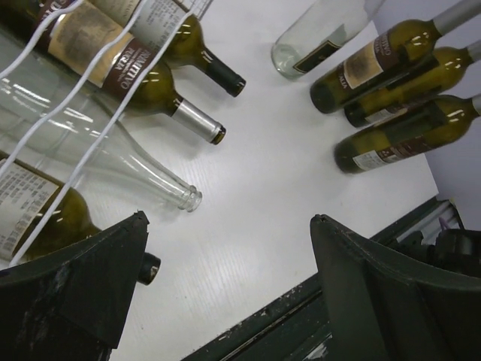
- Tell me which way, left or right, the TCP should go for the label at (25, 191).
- Left
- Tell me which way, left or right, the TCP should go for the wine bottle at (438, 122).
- Right
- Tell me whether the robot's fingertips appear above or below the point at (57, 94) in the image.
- Below
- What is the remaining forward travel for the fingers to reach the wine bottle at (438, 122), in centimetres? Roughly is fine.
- 25 cm
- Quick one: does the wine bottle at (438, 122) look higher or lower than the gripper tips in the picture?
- Higher
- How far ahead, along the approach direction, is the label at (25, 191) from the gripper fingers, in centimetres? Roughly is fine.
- 6 cm
